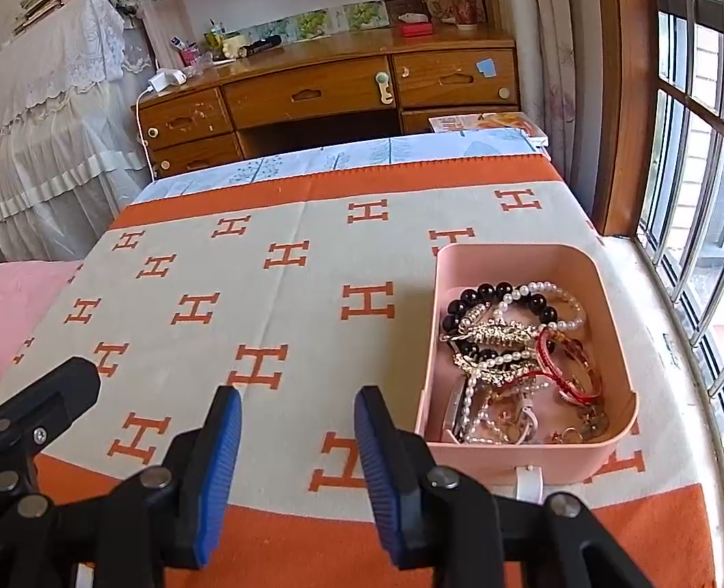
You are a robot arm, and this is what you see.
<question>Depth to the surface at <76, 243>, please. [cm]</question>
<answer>142.3 cm from the camera.</answer>
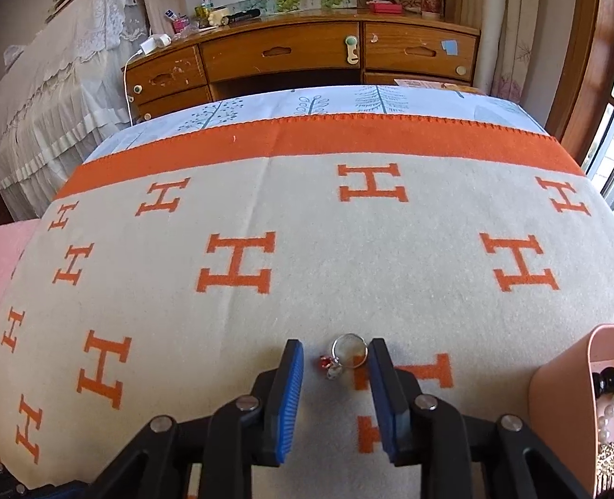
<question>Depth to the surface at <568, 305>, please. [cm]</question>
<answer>11.7 cm from the camera.</answer>
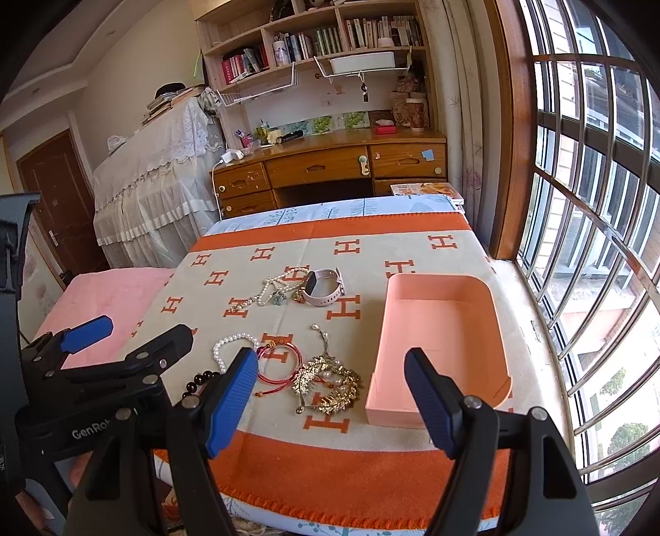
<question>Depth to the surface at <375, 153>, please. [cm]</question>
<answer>96.7 cm from the camera.</answer>
